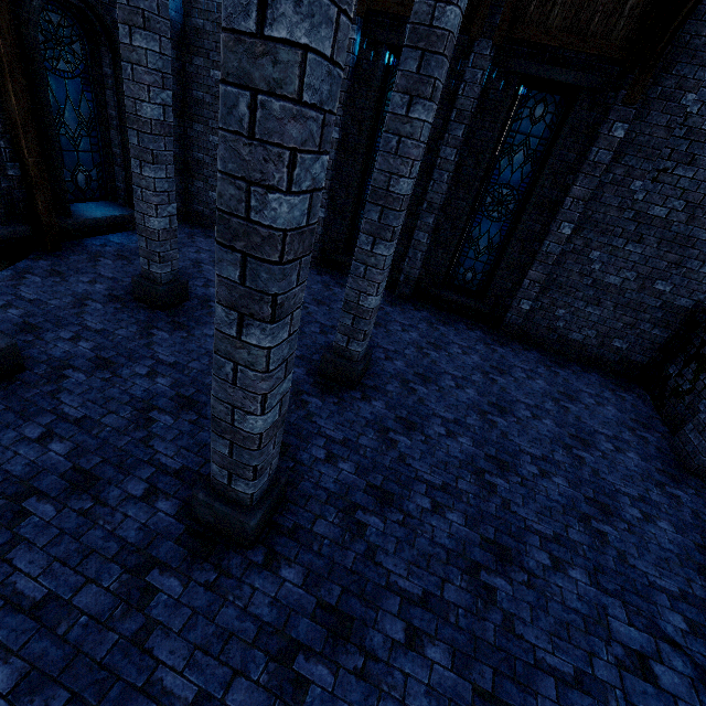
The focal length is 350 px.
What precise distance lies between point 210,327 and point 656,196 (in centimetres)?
945

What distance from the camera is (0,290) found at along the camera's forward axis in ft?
20.3

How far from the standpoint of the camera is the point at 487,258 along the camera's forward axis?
9367mm

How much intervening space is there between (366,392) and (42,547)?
4.39 m

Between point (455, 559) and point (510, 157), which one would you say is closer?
point (455, 559)

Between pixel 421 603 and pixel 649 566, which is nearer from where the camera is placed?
pixel 421 603

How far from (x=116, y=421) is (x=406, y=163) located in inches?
192

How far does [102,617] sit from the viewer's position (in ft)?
9.45

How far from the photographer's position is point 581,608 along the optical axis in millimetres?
3840

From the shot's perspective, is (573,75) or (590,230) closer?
(573,75)

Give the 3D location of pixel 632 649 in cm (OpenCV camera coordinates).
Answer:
(288, 305, 364)

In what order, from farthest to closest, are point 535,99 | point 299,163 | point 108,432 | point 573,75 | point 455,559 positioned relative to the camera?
point 535,99
point 573,75
point 108,432
point 455,559
point 299,163

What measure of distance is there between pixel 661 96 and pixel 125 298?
35.9ft

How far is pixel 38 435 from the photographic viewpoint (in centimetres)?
408

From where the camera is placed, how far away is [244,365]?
99.9 inches

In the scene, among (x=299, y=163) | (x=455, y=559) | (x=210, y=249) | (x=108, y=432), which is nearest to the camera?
(x=299, y=163)

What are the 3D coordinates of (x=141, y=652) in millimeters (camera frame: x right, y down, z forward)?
(-1650, 2340, 2758)

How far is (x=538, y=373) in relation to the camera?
27.0ft

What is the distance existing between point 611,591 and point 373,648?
2.99 metres

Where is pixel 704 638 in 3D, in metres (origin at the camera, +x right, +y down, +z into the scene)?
(3.85, 3.13, 3.87)

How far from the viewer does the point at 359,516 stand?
13.6 feet

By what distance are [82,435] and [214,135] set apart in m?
9.22

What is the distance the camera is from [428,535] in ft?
13.6
